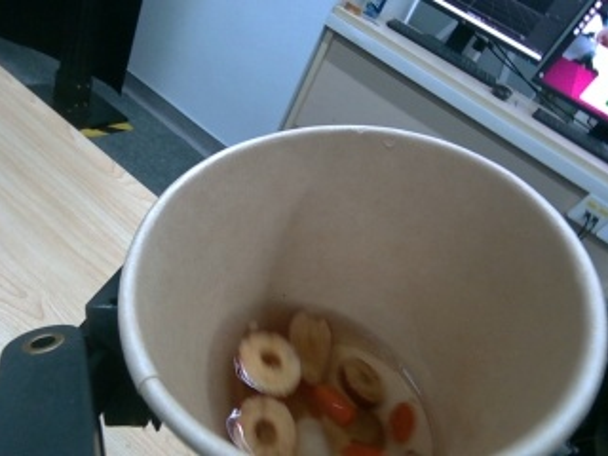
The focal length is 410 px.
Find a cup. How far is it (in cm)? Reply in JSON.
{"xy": [346, 236], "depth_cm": 12.6}
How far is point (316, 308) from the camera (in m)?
0.14
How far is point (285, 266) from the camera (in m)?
0.13
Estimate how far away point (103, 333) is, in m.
0.07
